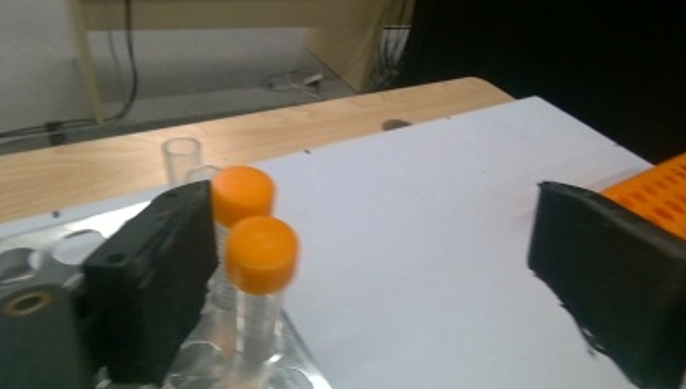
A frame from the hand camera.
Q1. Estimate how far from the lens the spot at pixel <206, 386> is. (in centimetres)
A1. about 13.2 centimetres

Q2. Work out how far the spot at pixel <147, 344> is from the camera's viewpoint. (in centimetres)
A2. about 6.2 centimetres

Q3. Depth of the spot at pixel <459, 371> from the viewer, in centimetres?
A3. about 23.6 centimetres

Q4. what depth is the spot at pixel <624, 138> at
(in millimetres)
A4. about 1049 millimetres

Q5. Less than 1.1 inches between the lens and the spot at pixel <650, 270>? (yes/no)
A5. no

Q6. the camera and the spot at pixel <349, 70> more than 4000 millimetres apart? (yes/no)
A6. no

